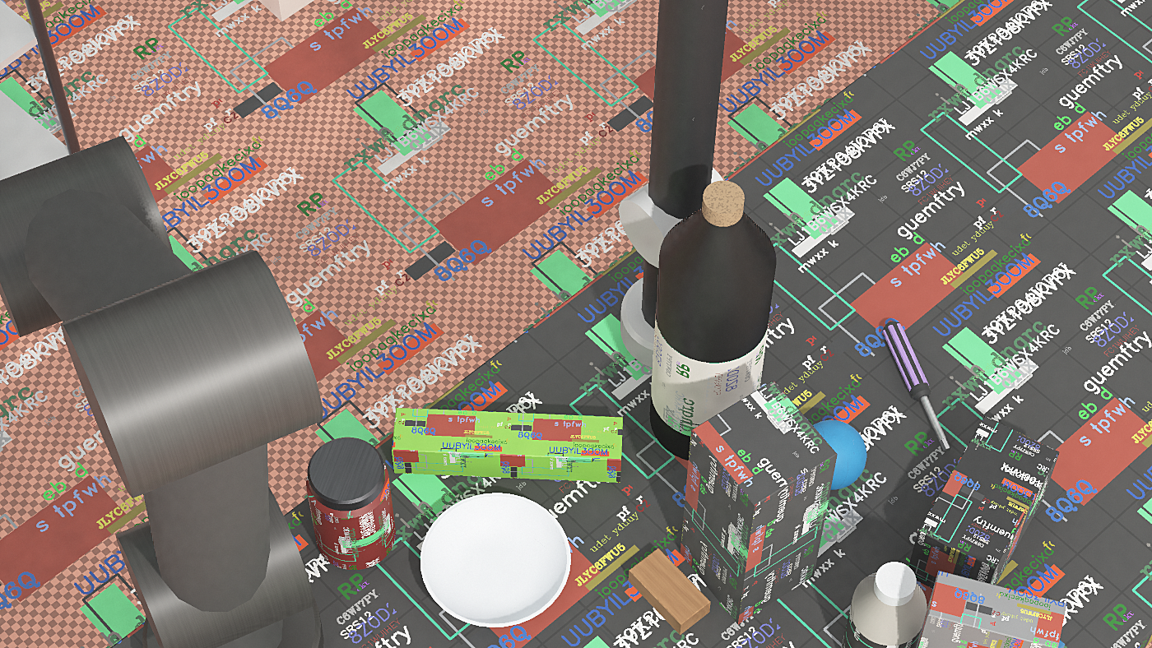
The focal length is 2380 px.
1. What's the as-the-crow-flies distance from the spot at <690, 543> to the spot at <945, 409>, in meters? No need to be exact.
0.3
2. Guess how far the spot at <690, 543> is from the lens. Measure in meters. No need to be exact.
1.9
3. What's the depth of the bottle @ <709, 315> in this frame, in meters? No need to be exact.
1.8
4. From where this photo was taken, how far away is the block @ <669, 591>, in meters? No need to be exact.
1.9
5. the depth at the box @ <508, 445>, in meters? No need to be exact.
1.9
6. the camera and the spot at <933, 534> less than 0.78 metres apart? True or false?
false
